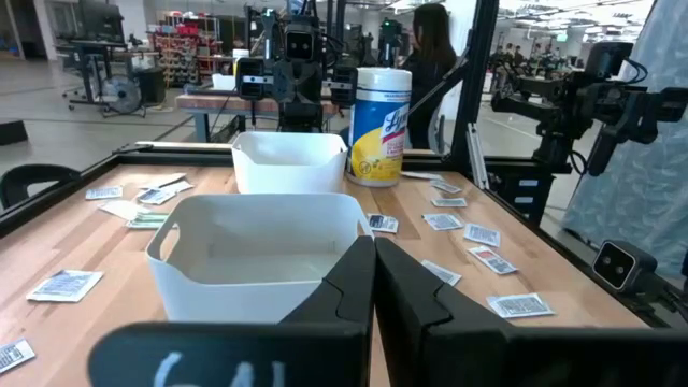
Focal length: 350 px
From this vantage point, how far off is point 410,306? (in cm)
7.0 cm
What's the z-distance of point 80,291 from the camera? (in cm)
34.8 cm
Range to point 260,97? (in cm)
55.0 cm
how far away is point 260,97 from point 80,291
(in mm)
351 mm
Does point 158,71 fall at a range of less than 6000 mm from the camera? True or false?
true
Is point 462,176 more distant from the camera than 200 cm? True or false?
false
